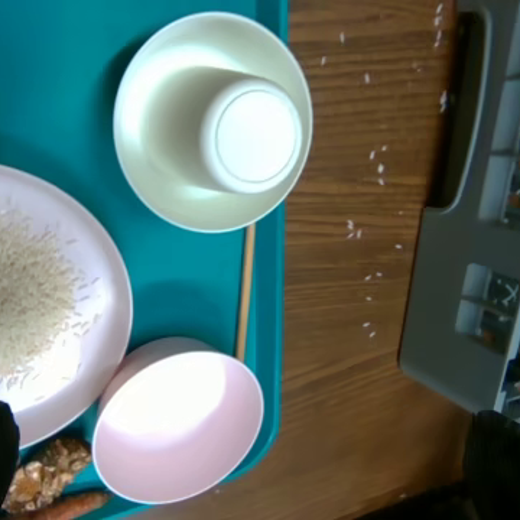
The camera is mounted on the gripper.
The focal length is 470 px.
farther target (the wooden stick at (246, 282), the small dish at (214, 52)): The wooden stick.
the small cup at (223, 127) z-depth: 22.1 cm.
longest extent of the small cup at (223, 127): 8.5 cm.
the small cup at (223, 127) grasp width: 5.7 cm.
